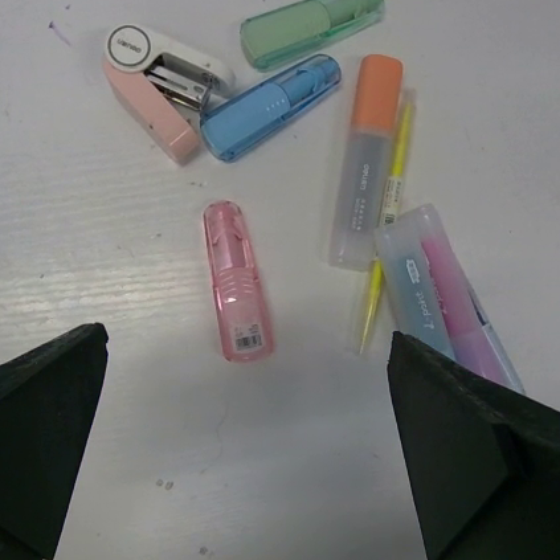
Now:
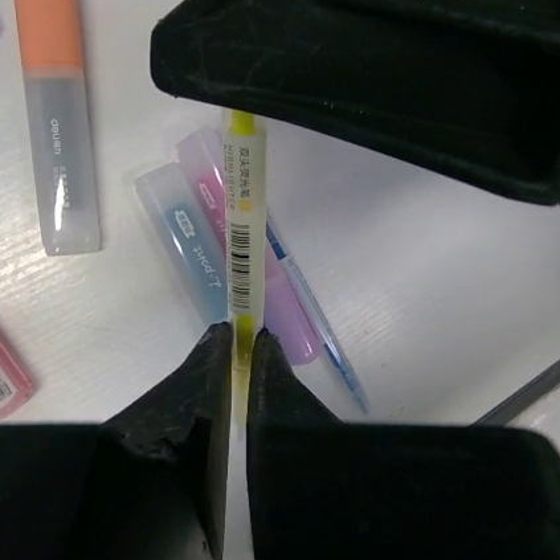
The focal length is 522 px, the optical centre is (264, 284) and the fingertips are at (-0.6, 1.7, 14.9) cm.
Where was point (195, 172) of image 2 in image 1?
[422, 235]
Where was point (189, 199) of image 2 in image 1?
[418, 253]
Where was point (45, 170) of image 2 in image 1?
[348, 198]
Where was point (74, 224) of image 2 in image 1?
[357, 245]
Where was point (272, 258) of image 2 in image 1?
[473, 319]
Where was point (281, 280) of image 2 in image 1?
[479, 336]
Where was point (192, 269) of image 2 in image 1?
[412, 309]
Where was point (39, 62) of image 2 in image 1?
[365, 122]
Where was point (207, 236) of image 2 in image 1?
[428, 286]
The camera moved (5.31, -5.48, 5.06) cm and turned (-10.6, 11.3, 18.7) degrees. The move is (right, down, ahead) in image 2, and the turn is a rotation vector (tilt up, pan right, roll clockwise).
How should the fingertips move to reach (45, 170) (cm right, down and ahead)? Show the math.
Same point in image 1: (348, 198)
Lens distortion: small
Without the rotation = (348, 198) rotated by (10.6, -11.3, -18.7) degrees = (198, 90)
Parallax in x = 198 - 45 = 153 px
Pixels from centre = 198 - 264 = -66 px
Depth = (focal length × move right - pixels from centre × move ahead) / parallax = (522 × 5.31 - (-66) × 5.06) / 153 = (2771.82 - (-333.96)) / 153 = 3105.78 / 153 = 20.3 cm
Right of the camera = (x - centre x) × depth / focal length = (45 - 264) × 20.3 / 522 = -8.5 cm
Down from the camera = (y - centre y) × depth / focal length = (170 - 284) × 20.3 / 522 = -4.4 cm
From the fingertips = (right, down, depth) - fingertips = (-8.5, -4.4, 20.3) - (-0.6, 1.7, 14.9) = (-7.9, -6.1, 5.4) cm
Between the fingers? no
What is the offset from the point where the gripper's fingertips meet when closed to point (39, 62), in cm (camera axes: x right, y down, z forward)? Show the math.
Same point in image 1: (365, 122)
Lens distortion: small
Without the rotation = (365, 122) rotated by (10.6, -11.3, -18.7) degrees = (189, 2)
Parallax in x = 189 - 39 = 150 px
Pixels from centre = 189 - 264 = -75 px
Depth = (focal length × move right - pixels from centre × move ahead) / parallax = (522 × 5.31 - (-75) × 5.06) / 150 = (2771.82 - (-379.5)) / 150 = 3151.32 / 150 = 21.0 cm
Right of the camera ≈ -9.2 cm
Down from the camera ≈ -9.0 cm
From the fingertips = (right, down, depth) - fingertips = (-9.2, -9.0, 21.0) - (-0.6, 1.7, 14.9) = (-8.6, -10.7, 6.1) cm
Between the fingers? no
